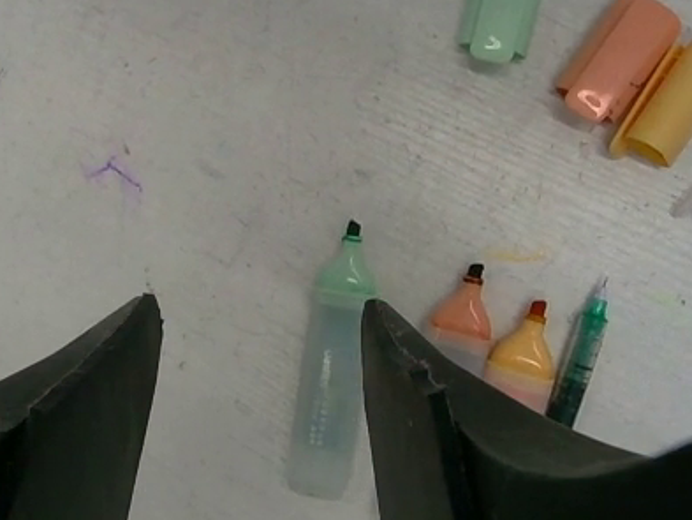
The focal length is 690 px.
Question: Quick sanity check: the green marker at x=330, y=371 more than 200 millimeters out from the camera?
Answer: yes

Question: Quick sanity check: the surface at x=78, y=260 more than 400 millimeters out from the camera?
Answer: no

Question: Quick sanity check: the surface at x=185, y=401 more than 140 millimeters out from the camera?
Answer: yes

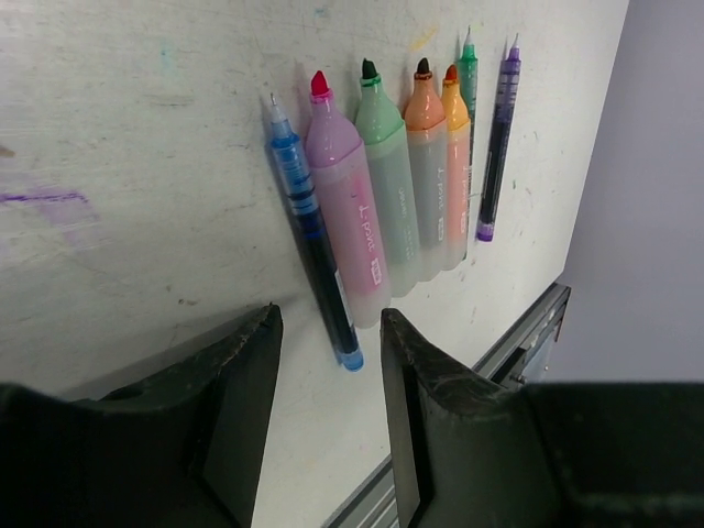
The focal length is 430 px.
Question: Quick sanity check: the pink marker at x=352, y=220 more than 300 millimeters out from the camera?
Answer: no

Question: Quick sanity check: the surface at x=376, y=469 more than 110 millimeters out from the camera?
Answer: yes

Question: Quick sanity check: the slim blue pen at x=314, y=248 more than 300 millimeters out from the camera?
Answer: no

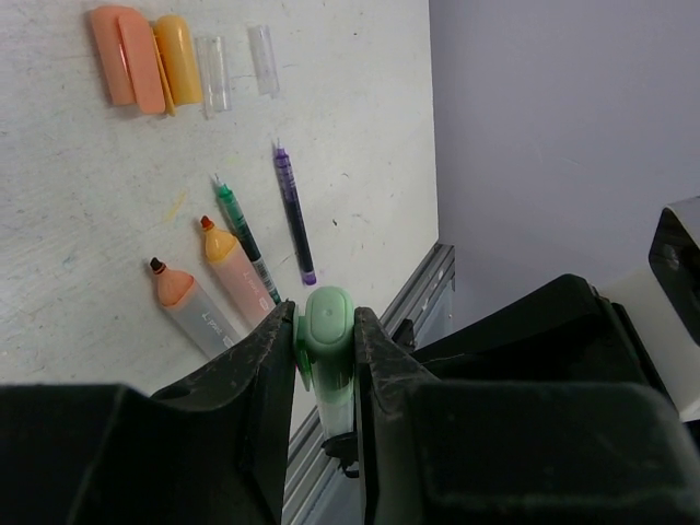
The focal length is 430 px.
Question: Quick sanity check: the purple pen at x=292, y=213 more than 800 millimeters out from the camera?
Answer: no

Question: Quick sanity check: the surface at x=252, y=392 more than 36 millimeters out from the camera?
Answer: yes

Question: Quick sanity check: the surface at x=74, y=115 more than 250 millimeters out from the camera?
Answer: no

